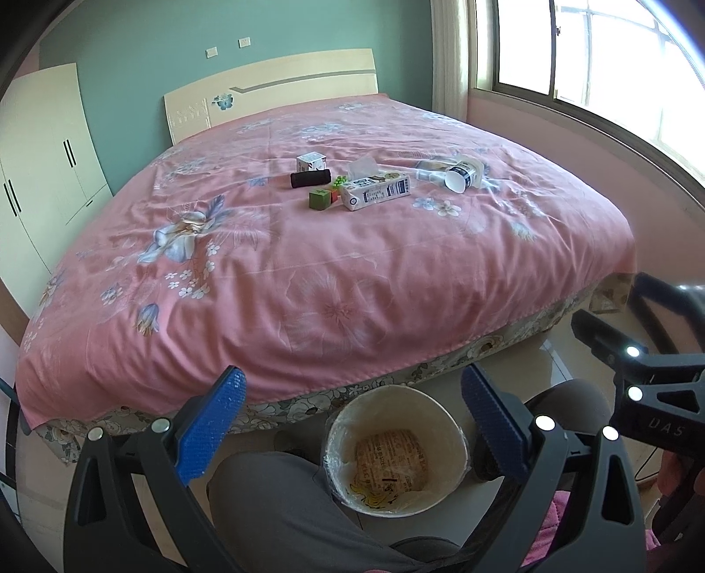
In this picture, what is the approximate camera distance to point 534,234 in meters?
0.387

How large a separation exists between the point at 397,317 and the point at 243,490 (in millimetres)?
295

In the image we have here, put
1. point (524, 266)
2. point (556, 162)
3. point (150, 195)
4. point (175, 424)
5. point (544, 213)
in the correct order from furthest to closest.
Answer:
point (556, 162) → point (150, 195) → point (544, 213) → point (524, 266) → point (175, 424)

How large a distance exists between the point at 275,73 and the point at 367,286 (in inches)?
86.79

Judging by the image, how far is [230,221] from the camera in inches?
17.52

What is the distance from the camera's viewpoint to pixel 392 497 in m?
0.414

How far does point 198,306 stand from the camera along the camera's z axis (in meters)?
0.326

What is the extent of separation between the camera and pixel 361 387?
19.01 inches

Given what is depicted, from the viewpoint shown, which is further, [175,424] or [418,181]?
[418,181]

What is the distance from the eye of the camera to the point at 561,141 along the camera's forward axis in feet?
3.339

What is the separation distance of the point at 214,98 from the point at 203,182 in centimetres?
165.2

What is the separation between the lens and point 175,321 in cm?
31.3

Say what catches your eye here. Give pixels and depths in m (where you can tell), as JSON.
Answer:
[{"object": "small white box", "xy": [311, 161], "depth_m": 0.544}, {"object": "tipped white cup", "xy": [463, 175], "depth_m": 0.442}, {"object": "green cube", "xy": [320, 199], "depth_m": 0.449}, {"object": "milk carton", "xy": [377, 192], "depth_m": 0.441}, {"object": "pink bed", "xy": [309, 273], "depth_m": 0.344}, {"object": "clear wrapper", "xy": [362, 166]}]

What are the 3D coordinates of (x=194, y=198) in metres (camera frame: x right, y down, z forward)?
(-0.418, -0.246, 0.578)

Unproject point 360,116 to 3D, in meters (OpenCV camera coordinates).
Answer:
(0.023, -0.882, 1.140)

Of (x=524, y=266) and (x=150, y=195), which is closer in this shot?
(x=524, y=266)

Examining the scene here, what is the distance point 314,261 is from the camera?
352mm

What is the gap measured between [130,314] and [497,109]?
218.9 centimetres
